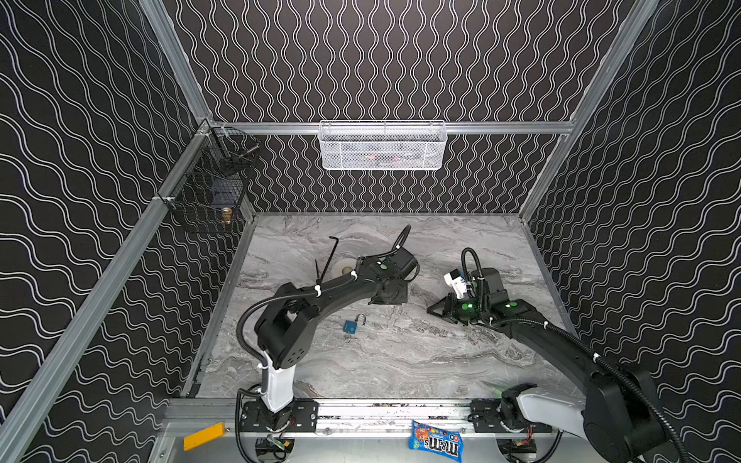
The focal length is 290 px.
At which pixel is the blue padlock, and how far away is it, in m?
(349, 326), 0.909 m
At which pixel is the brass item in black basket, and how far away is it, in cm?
(225, 211), 82.4 cm
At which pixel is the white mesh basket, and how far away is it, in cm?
(407, 148), 95.8 cm
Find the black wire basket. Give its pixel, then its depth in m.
(211, 191), 0.925 m
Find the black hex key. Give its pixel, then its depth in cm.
(332, 251), 109.8 cm
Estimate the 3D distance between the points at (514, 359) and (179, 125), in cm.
118.7
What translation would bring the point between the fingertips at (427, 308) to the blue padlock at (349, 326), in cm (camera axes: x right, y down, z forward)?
-23.1, 7.3, 7.7
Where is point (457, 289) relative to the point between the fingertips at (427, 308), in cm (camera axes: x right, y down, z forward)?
7.1, -6.3, -5.4
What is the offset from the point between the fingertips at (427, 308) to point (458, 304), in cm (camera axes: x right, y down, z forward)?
6.2, -3.1, -8.7
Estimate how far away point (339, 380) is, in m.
0.819
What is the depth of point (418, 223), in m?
1.197
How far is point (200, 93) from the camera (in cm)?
86.4
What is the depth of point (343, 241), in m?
1.131
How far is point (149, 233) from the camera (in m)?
0.663
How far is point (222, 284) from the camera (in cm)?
105.4
